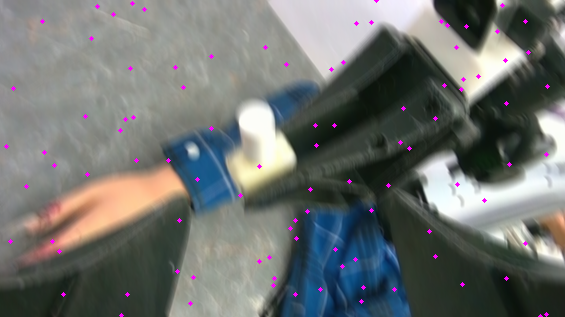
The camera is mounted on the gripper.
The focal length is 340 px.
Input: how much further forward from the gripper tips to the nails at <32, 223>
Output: 5.3 cm
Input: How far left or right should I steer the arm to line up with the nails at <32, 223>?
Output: 20.7 cm left
